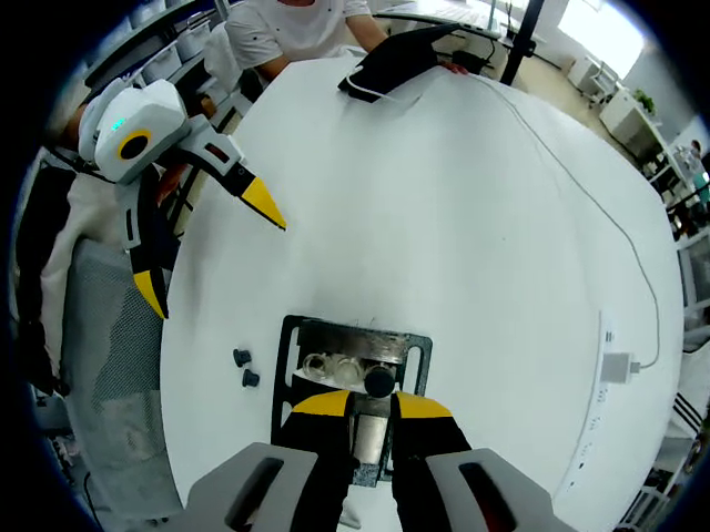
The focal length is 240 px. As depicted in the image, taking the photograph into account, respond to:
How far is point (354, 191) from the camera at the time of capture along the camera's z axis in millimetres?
242

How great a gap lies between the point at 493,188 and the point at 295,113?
0.302 meters

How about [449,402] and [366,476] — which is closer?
[366,476]

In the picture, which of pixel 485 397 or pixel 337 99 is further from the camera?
pixel 337 99

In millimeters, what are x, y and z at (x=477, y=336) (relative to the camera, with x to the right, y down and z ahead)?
(105, 54, 204)

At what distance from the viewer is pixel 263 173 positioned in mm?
254

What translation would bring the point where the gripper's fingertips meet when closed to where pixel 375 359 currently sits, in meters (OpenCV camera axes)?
(0.001, -0.005, 0.035)

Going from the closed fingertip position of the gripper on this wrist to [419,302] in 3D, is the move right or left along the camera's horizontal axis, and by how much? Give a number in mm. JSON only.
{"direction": "right", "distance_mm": 44}

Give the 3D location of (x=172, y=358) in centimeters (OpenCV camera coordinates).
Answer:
(-24.3, 9.7, 20.5)

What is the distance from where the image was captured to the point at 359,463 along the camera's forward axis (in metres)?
0.156

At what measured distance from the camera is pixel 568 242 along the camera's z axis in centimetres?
22.2

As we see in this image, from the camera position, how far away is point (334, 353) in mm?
162

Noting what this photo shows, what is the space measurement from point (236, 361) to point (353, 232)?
17.3 cm

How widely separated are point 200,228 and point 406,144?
28.4 centimetres

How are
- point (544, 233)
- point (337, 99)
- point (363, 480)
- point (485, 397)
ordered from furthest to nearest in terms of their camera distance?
point (337, 99), point (544, 233), point (485, 397), point (363, 480)

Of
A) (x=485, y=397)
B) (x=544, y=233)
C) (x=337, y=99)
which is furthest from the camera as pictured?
(x=337, y=99)

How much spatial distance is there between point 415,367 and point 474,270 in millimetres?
110

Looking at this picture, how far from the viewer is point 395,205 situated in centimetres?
23.6

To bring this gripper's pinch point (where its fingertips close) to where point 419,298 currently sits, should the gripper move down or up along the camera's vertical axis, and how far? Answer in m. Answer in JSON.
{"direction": "up", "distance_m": 0.045}

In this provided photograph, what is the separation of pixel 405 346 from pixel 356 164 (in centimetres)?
20.6

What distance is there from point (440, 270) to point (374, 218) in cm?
8.4

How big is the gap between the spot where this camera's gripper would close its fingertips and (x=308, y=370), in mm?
56

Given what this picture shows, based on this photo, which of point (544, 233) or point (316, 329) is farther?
point (544, 233)

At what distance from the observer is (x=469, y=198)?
0.776ft

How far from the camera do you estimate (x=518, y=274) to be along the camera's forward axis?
21.6cm

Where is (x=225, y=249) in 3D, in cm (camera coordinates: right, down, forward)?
(-16.2, -3.5, 23.2)

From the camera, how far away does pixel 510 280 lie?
0.703 ft
